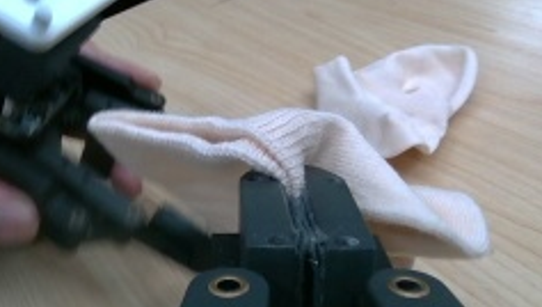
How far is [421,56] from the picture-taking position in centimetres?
33.9

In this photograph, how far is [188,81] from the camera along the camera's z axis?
38.2cm

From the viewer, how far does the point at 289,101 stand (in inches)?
13.51

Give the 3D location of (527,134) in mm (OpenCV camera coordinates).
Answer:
(145, -11, 289)

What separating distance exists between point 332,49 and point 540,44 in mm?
145

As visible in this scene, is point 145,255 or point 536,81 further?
point 536,81

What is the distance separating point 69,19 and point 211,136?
8.7 centimetres

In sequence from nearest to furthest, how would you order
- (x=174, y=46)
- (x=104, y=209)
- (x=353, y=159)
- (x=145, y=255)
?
(x=353, y=159) < (x=104, y=209) < (x=145, y=255) < (x=174, y=46)

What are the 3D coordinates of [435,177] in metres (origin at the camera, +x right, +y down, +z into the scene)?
(0.088, 0.013, 0.271)

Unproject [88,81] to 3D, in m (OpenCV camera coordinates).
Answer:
(-0.084, -0.033, 0.227)

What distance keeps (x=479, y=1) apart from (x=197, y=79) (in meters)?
0.240

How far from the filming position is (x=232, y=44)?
0.419 metres

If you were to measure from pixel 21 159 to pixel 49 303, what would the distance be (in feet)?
0.299

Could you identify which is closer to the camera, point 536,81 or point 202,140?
point 202,140

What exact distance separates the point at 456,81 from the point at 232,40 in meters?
0.188

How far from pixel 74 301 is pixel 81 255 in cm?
2.9

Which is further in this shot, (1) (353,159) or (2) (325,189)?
(1) (353,159)

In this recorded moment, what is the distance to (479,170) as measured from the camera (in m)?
0.271

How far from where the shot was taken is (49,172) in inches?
7.35

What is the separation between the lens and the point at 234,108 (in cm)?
34.5

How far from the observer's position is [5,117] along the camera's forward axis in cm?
17.9

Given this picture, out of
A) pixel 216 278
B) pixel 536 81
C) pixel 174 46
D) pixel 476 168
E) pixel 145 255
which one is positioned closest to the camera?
pixel 216 278

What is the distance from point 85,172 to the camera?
0.192 metres
